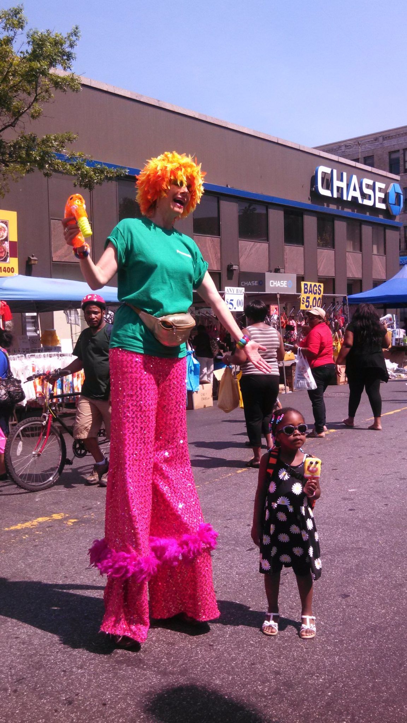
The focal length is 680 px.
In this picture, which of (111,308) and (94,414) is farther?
(111,308)

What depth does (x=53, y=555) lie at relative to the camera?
4.53 m

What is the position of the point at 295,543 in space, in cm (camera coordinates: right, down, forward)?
(44, 87, 322)

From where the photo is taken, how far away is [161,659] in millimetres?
2988

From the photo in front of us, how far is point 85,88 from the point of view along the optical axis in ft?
61.1

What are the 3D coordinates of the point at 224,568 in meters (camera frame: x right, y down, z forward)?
(0.13, 1.29, 4.21)

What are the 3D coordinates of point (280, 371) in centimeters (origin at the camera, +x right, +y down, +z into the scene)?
(184, 23, 1622)

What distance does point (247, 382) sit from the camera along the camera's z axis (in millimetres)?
7293

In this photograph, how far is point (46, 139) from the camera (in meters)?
12.5

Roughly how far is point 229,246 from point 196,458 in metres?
16.7

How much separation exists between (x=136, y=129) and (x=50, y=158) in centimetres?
810

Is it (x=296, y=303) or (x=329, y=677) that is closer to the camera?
(x=329, y=677)

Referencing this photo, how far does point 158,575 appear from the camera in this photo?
322 cm

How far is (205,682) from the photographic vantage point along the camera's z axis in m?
2.79

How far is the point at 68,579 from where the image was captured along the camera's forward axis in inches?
160

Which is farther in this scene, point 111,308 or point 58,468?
point 111,308

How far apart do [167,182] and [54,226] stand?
15.5 m

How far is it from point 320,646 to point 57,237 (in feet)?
53.2

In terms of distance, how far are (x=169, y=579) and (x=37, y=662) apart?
26.9 inches

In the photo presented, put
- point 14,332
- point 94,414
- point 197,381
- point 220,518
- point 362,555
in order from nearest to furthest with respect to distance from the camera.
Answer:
point 362,555
point 220,518
point 94,414
point 197,381
point 14,332

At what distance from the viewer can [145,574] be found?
2986 mm

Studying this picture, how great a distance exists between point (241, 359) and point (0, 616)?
203cm

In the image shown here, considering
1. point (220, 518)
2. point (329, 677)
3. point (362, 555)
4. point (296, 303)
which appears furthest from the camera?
point (296, 303)
